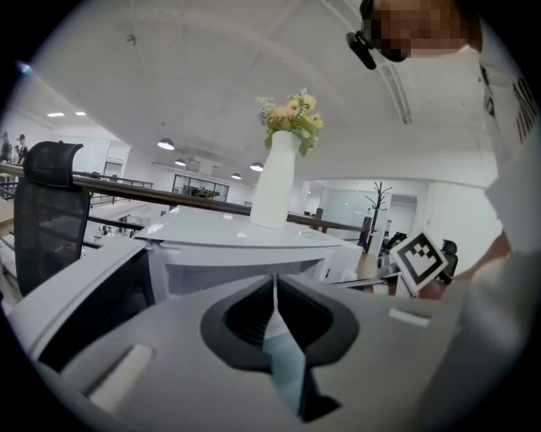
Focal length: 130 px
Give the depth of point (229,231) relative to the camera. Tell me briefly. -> From where the picture was taken, point (229,231) is about 0.191 meters away.
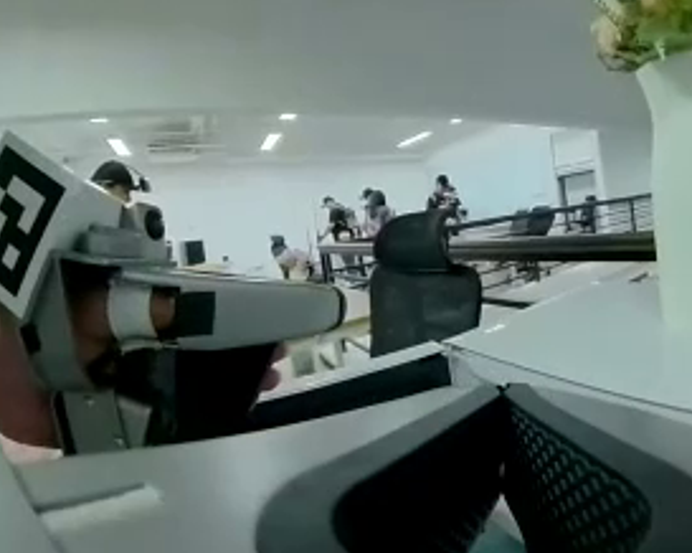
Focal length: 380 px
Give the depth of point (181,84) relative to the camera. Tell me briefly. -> From where the picture was taken, point (181,84) is about 2.884 meters away.
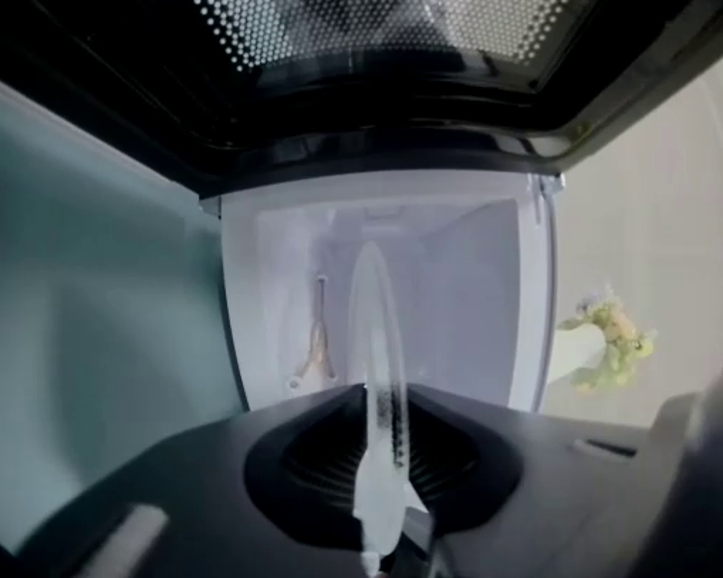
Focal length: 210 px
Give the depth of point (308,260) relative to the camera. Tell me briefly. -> From where the picture was taken, point (308,260) is about 0.267 meters away.
